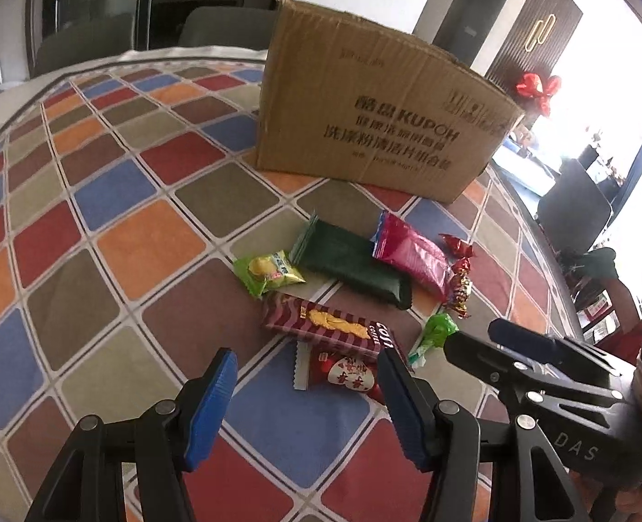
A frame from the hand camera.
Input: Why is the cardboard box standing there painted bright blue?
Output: The cardboard box isn't blue; it is plain brown with dark printing.
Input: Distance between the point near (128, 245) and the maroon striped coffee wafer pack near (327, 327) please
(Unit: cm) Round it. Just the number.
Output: 15
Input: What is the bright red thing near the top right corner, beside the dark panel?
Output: It looks like a red bow or ribbon decoration.
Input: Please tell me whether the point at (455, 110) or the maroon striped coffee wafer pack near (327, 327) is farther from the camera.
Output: point at (455, 110)
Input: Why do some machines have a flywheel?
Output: A flywheel stores rotational energy and helps keep the machine's speed steady.
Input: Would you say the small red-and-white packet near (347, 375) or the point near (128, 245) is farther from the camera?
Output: point near (128, 245)
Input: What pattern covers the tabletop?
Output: It has a grid of multicoloured, tile-like squares separated by pale lines.
